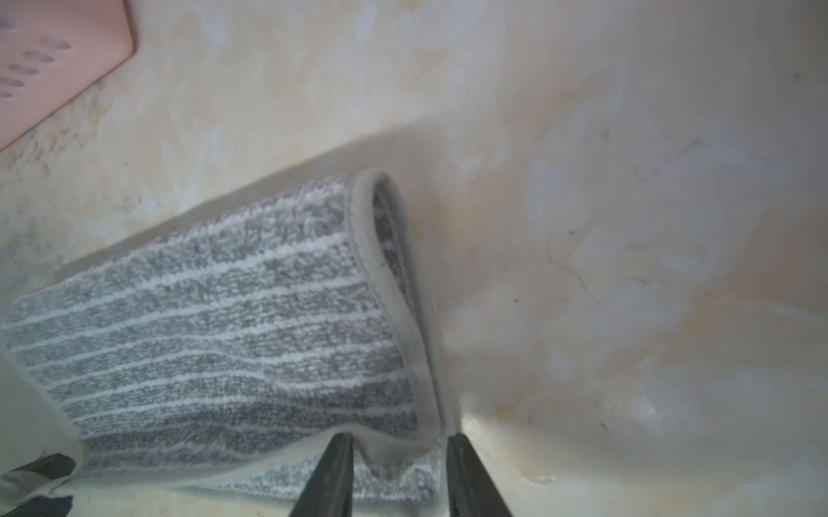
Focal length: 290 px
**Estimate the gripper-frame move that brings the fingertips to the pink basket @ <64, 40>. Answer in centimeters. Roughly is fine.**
left by 14 cm; up by 11 cm; forward by 8 cm

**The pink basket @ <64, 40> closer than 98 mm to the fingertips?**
no

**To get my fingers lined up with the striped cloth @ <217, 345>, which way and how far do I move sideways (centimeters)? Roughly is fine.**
left by 8 cm

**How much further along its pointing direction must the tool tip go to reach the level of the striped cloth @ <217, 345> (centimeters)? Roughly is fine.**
3 cm

